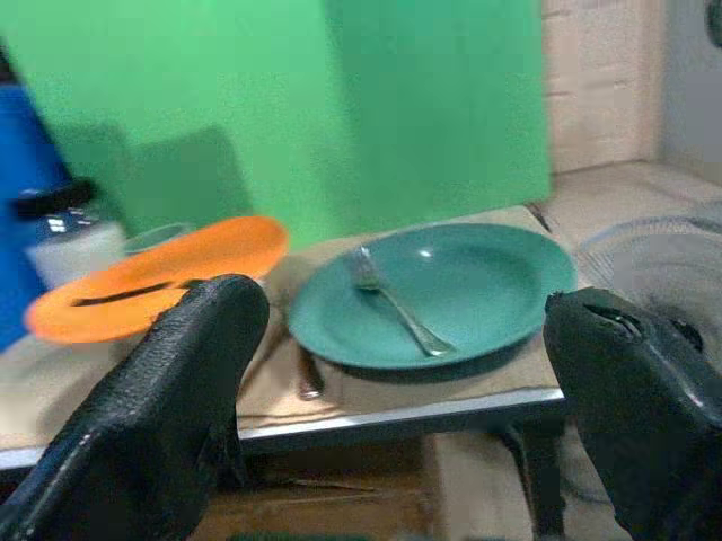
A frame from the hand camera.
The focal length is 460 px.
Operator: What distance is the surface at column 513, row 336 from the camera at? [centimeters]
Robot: ~30.8 cm
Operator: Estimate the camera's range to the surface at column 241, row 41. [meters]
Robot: ~0.527 m
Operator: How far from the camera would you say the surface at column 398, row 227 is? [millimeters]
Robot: ~608 mm
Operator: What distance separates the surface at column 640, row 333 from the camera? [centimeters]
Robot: ~7.2 cm
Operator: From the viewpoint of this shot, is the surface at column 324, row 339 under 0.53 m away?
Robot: yep
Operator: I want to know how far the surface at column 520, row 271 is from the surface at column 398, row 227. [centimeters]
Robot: ~24.7 cm
